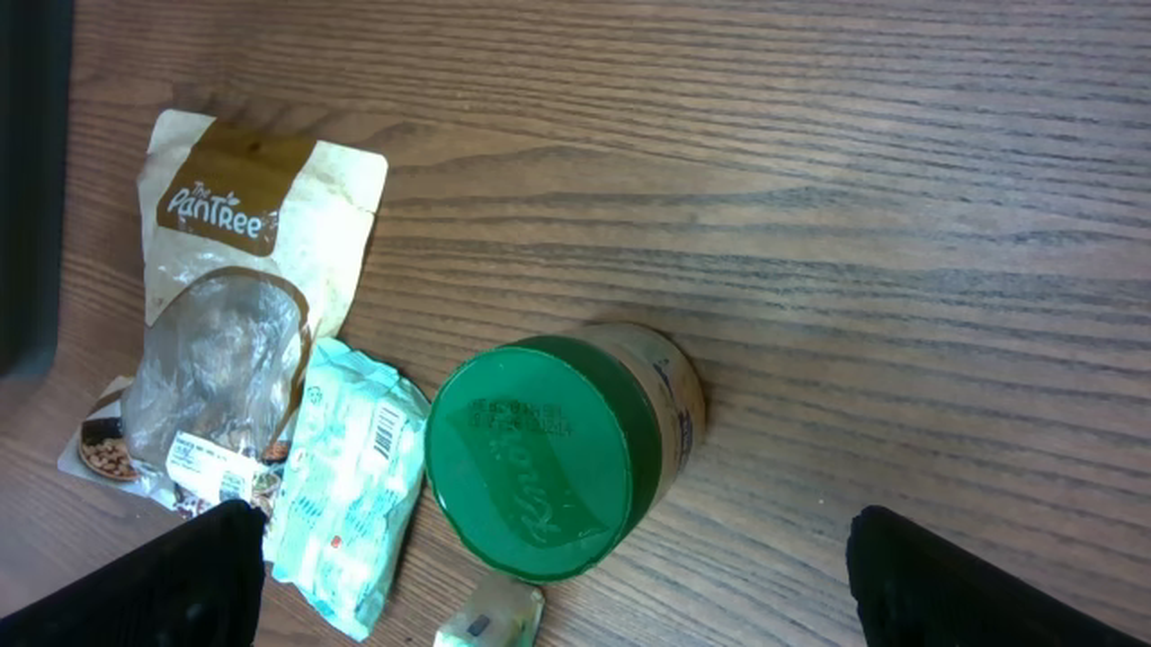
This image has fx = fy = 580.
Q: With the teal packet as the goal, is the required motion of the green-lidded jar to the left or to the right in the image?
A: left
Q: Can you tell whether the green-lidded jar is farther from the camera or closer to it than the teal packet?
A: closer
